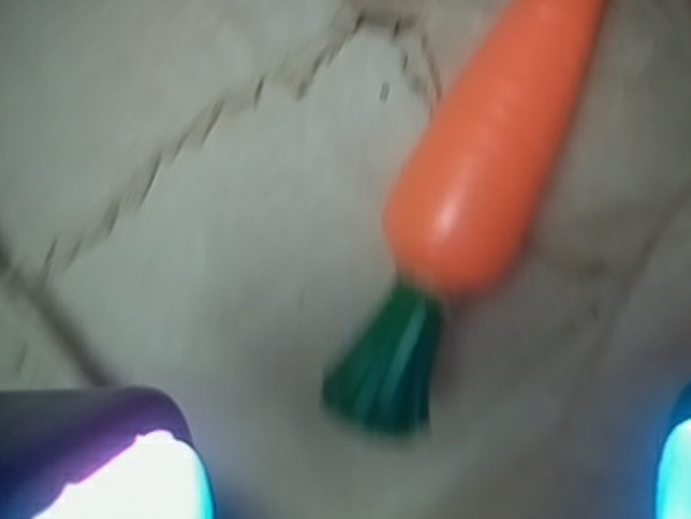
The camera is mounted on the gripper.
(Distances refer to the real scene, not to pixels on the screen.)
The direct distance between the spot at 364,374 and the spot at 372,109 works out to 6 centimetres.
The camera is separated from the carrot at 503,144 by 13 centimetres.
In the depth comparison of the spot at 364,374 and the spot at 228,170, the closer one is the spot at 364,374.
The depth of the spot at 372,109 is 15 centimetres.
The spot at 483,207 lies at roughly 13 centimetres from the camera.
The range from the camera to the spot at 146,229 is 16 centimetres.
distance from the carrot at 503,144 to the spot at 228,170 is roughly 7 centimetres
